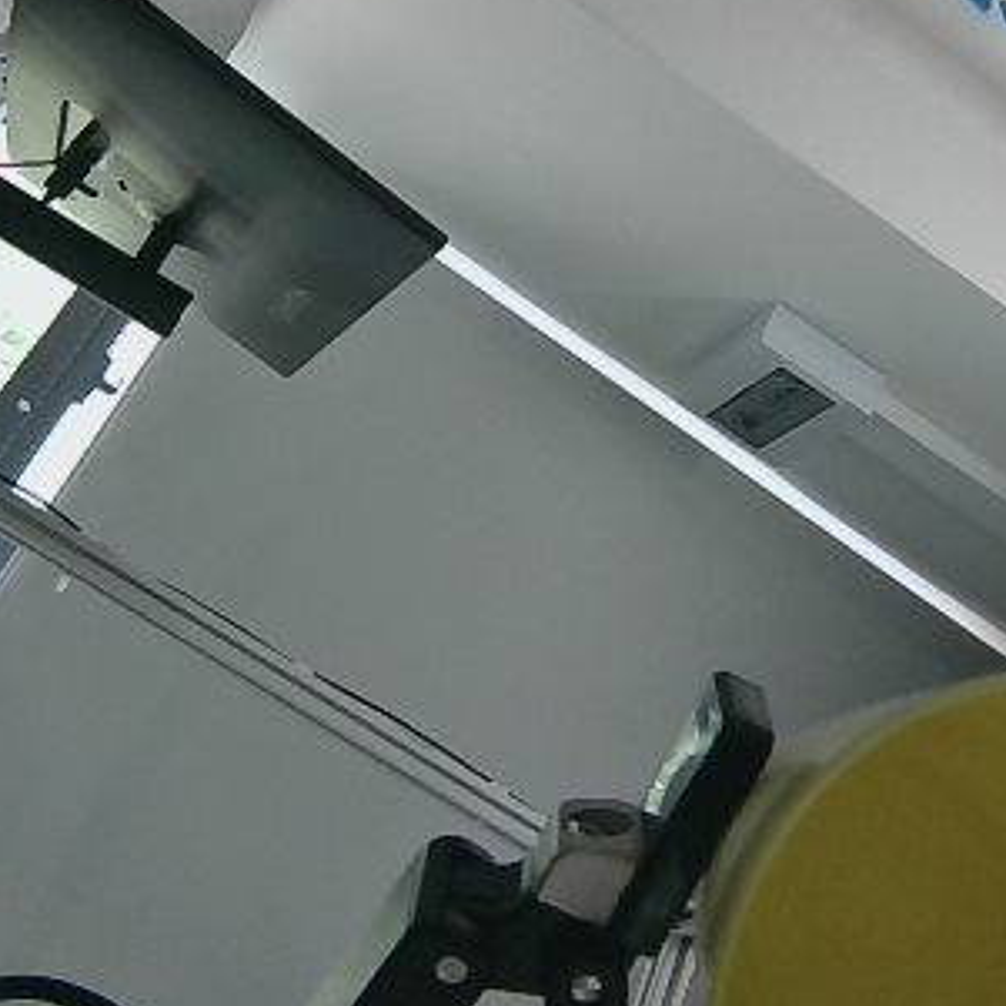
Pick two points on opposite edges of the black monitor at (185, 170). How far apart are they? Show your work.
Real size ≈ 31.2 cm
Endpoints: (11, 32), (362, 310)
Size in pixels = sqrt((362 - 11)^2 + (310 - 32)^2) = 448 px
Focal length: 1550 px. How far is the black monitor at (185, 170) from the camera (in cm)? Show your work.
Distance = focal length * real size / size in pixels = 1550 * 31.2 / 448 = 107.9 cm
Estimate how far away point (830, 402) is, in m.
2.670
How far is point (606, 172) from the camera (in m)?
2.591
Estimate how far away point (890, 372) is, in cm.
268.4
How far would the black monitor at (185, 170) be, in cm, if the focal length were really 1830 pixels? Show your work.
Distance = focal length * real size / size in pixels = 1830 * 31.2 / 448 = 127.4 cm
